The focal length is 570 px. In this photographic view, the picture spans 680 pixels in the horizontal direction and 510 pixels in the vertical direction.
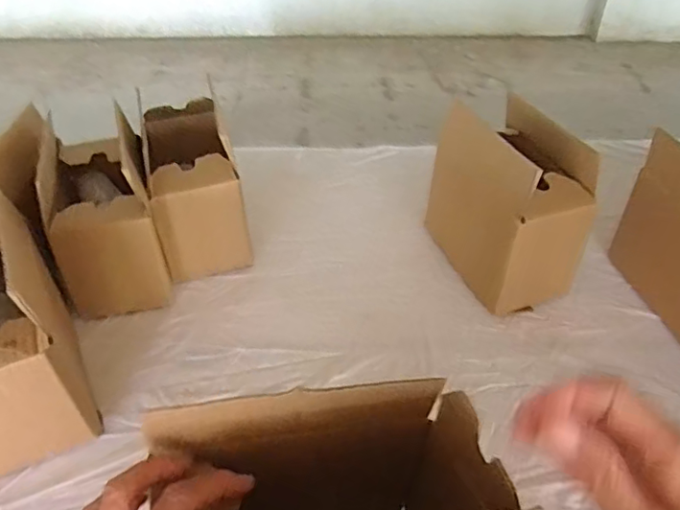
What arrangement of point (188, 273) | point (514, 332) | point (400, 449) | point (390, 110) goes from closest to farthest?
point (400, 449) < point (514, 332) < point (188, 273) < point (390, 110)

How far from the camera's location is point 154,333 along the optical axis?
58.3cm

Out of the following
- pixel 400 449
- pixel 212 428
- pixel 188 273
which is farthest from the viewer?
pixel 188 273

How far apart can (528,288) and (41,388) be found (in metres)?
0.441

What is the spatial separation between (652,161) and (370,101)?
7.592ft

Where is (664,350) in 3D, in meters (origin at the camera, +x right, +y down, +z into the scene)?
(0.309, 0.091, 0.557)

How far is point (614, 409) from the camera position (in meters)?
0.252

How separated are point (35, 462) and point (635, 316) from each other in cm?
57.5

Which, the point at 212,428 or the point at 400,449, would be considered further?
the point at 400,449

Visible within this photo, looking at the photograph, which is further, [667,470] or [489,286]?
[489,286]

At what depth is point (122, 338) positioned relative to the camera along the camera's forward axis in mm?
585

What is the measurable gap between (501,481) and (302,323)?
326mm

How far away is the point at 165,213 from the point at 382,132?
2040mm

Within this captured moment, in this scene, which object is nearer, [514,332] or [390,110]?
[514,332]

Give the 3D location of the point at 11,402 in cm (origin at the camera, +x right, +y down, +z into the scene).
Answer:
(-24.0, 10.8, 41.2)

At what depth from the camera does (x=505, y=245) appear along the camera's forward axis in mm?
537

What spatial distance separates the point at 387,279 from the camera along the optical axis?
2.050 feet

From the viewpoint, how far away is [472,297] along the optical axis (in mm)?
601

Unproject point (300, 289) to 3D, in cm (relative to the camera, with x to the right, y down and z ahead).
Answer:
(-4.3, 3.7, 61.8)

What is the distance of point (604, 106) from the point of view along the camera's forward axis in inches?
102.99

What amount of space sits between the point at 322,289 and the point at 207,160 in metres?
0.182

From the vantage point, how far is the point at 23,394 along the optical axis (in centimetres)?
41.1

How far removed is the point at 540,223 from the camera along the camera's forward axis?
525 mm
